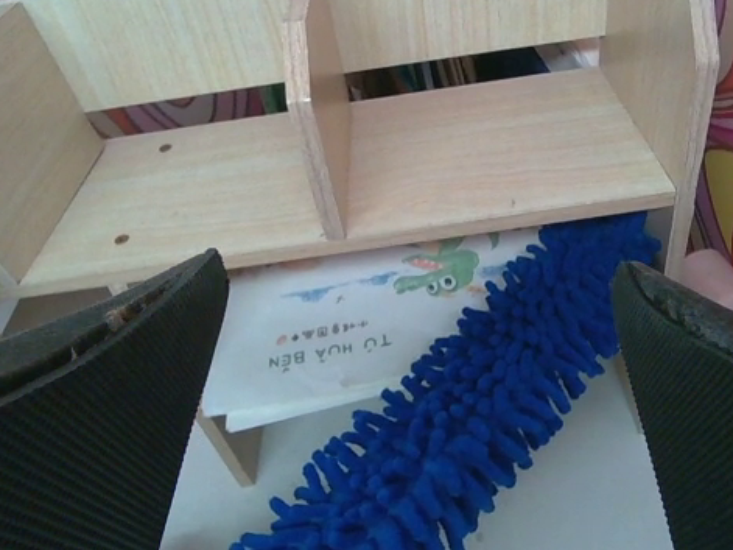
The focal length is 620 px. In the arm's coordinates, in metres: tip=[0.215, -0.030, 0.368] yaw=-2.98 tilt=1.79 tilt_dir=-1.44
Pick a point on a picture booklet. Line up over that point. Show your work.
Picture booklet: at (350, 340)
Going straight down, the gripper lands at: (462, 500)
Gap right in the image ≈ -0.080 m
Gap up in the image ≈ 0.166 m
Image right, in the arm's axes = (cos(yaw), sin(yaw)) = (cos(-2.98), sin(-2.98)) = (-0.987, -0.161)
Image up, in the arm's axes = (-sin(yaw), cos(yaw)) = (0.161, -0.987)
Move = gap right · image right + gap up · image up = -0.080 · (-0.987, -0.161) + 0.166 · (0.161, -0.987) = (0.106, -0.151) m
Goal = tip + move = (0.215, -0.030) + (0.106, -0.151) = (0.321, -0.181) m
Distance to move = √(0.106² + (-0.151)²) = 0.184 m
Lined up to begin with (within 0.02 m)? 0.184 ≥ 0.02, so no
